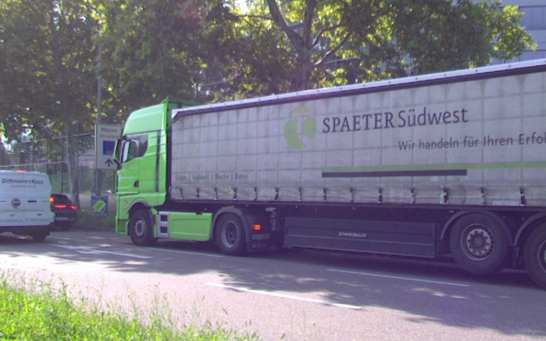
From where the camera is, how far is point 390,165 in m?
10.8

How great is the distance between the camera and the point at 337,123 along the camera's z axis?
11780 millimetres

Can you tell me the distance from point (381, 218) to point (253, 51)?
9766 millimetres

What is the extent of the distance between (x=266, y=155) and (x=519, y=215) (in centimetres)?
549

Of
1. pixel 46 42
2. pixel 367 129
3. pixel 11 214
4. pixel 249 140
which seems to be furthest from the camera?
pixel 46 42

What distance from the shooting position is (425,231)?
10291 millimetres

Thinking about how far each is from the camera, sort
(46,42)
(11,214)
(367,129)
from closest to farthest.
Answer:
(367,129) < (11,214) < (46,42)

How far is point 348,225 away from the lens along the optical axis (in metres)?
11.6

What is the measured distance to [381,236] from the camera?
431 inches

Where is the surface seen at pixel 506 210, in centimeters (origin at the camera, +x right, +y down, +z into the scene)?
(372, 61, 939)

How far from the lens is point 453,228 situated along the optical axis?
10278 millimetres

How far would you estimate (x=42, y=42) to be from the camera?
2861 centimetres

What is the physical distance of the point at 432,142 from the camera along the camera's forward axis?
33.7ft

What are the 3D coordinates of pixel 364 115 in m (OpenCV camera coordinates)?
(1.73, -1.00, 11.30)

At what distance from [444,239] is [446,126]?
186 cm

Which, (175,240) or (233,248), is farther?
(175,240)

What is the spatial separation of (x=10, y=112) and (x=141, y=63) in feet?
55.3

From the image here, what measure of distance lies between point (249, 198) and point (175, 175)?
2.72 m

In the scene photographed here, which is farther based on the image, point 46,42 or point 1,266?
point 46,42

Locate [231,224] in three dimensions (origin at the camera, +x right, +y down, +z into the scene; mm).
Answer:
(-925, 1194, 13920)

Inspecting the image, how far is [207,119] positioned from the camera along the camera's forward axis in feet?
47.7

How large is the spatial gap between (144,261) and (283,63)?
8.47 meters

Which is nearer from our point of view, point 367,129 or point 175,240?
point 367,129
